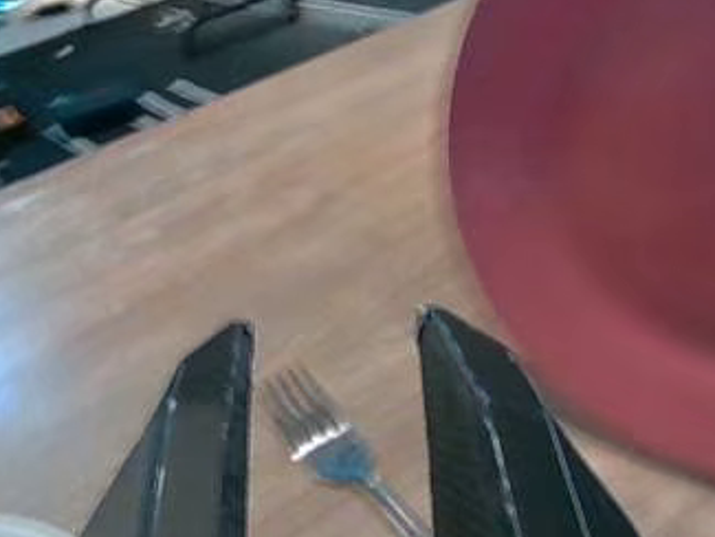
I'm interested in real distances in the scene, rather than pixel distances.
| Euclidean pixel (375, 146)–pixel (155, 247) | 17 cm |
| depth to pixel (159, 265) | 50 cm |
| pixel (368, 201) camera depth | 53 cm |
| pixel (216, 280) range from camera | 47 cm |
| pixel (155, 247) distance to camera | 52 cm |
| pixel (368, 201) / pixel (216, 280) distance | 11 cm |
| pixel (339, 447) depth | 34 cm |
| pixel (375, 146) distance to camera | 60 cm |
